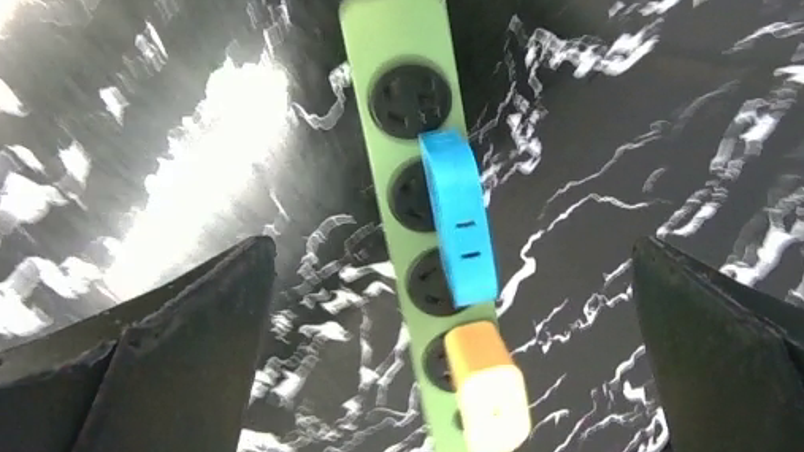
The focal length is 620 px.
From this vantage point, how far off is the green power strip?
273 millimeters
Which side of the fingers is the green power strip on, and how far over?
26 millimeters to the left
